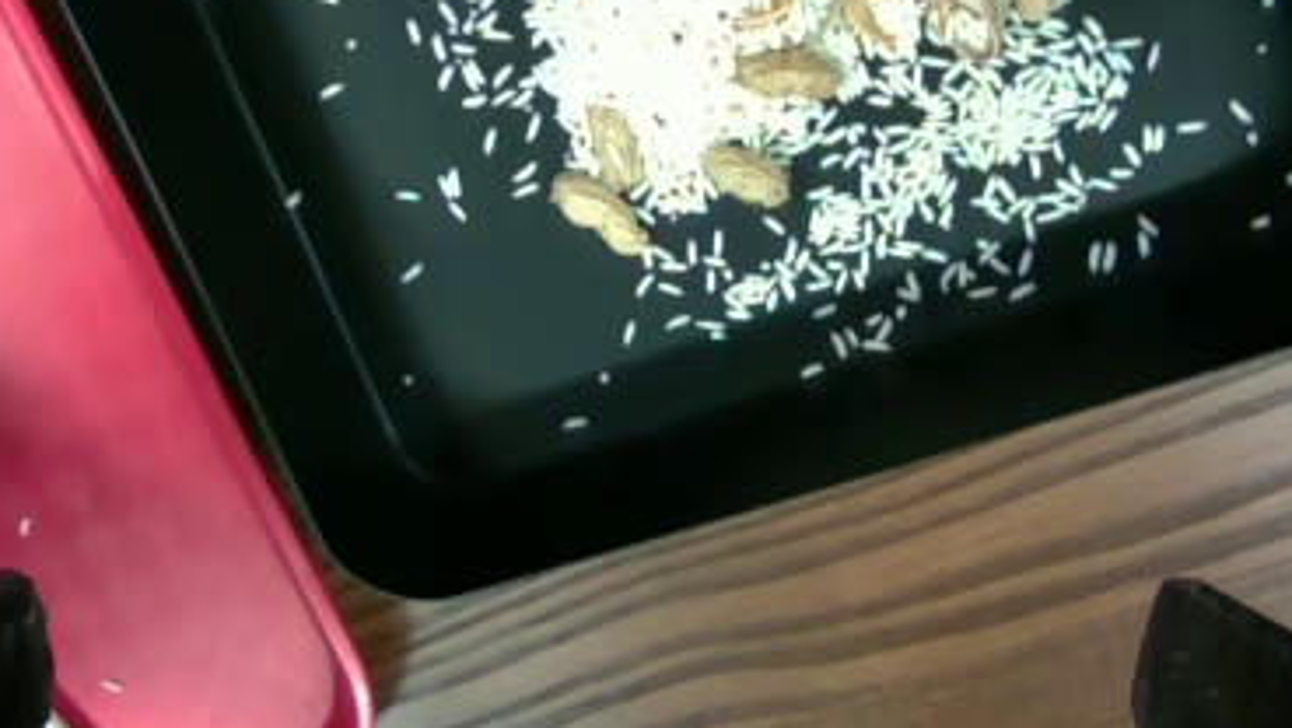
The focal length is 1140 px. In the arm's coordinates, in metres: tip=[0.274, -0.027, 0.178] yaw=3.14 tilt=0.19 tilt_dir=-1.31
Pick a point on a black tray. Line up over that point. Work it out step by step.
Black tray: pixel (411, 390)
Where the gripper would land: (635, 177)
Error right in the picture: about -0.058 m
Error up in the picture: about -0.058 m
Picture right, in the arm's axes = (cos(yaw), sin(yaw)) = (cos(3.14), sin(3.14)) = (-1.000, 0.002)
Picture up, in the arm's axes = (-sin(yaw), cos(yaw)) = (-0.002, -1.000)
Move = error right * picture right + error up * picture up = -0.058 * (-1.000, 0.002) + (-0.058) * (-0.002, -1.000) = (0.058, 0.058) m
Target = tip + move = (0.274, -0.027) + (0.058, 0.058) = (0.332, 0.031) m
Distance to move = sqrt(0.058^2 + 0.058^2) = 0.082 m
Lined up before moving (within 0.02 m)? 0.082 >= 0.02, so no
